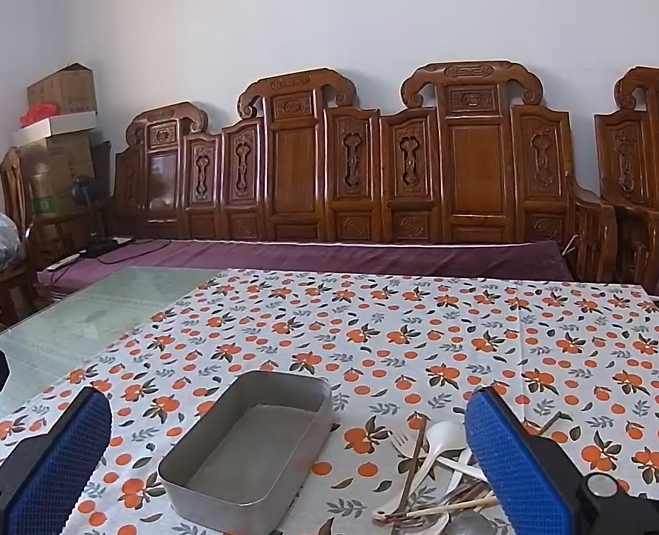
| camera range to the point at (609, 228) (m) | 0.82 |
| camera range to the point at (310, 47) (m) | 1.62 |
| the point at (613, 185) camera depth (m) | 1.28 |
| the point at (13, 106) / the point at (609, 228) distance (m) | 2.79 |
| 3D dist the point at (366, 173) to the point at (125, 144) (m) | 1.34 |
| the point at (125, 144) depth (from camera) (m) | 2.08 |
| the point at (49, 443) z distance from camera (m) | 0.08 |
| the point at (310, 47)–the point at (613, 185) distance (m) | 1.28 |
